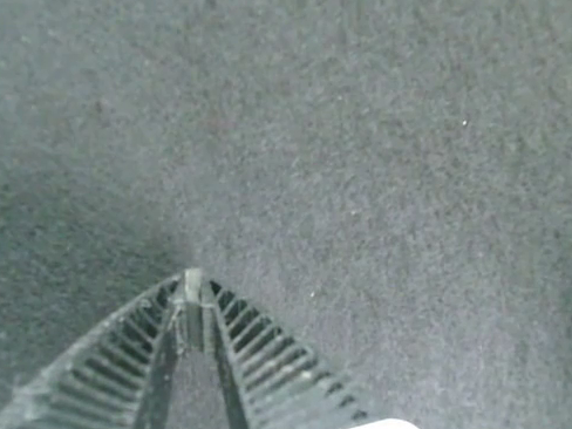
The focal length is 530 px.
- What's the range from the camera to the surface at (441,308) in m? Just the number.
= 0.167
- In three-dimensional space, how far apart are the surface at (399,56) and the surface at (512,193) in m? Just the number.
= 0.055
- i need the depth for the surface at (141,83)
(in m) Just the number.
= 0.151
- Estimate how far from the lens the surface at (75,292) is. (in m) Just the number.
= 0.135
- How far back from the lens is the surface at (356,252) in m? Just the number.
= 0.162
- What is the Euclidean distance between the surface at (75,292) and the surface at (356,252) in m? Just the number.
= 0.081
